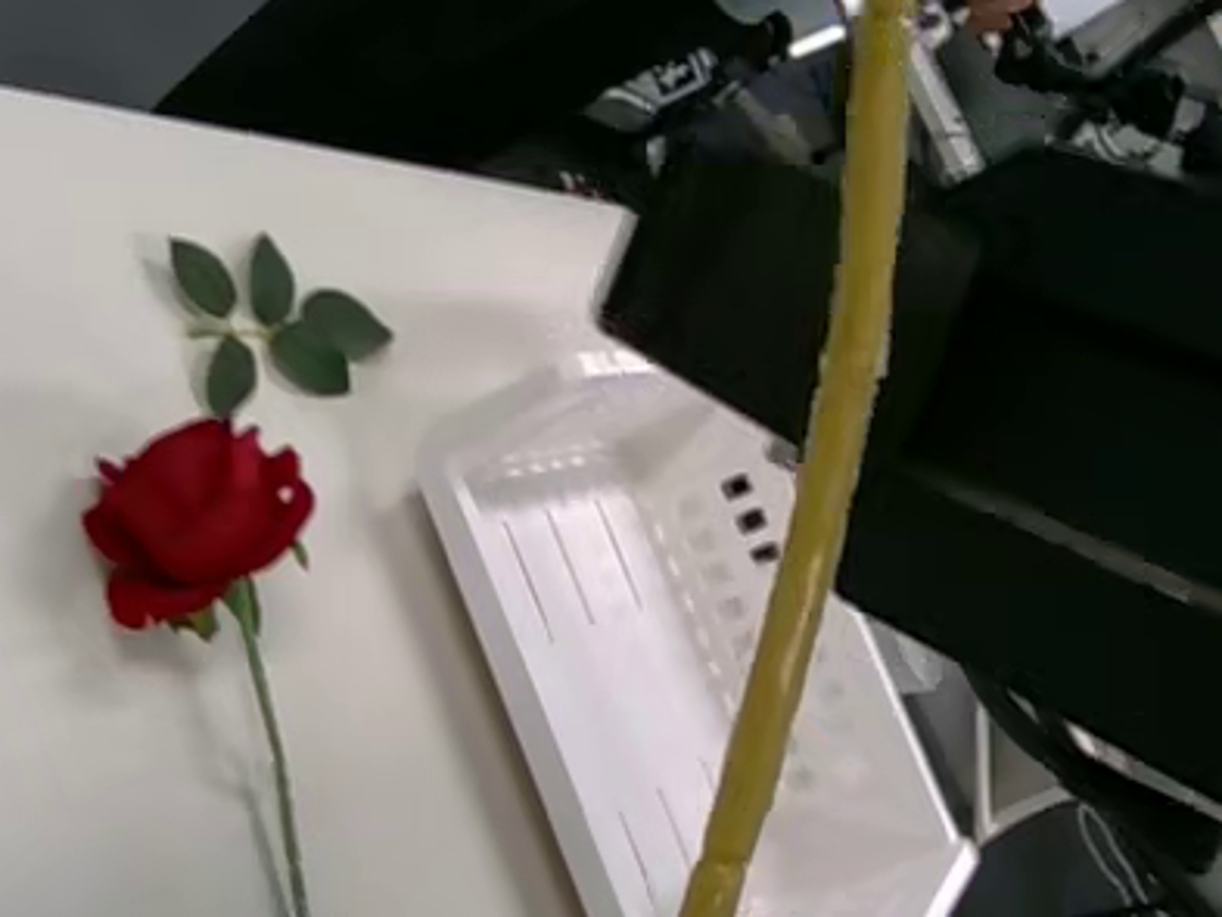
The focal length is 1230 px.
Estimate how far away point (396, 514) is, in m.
0.651
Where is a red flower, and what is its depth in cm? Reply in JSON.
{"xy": [175, 526], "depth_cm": 46.7}
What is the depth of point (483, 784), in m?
0.617
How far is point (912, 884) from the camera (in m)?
0.741
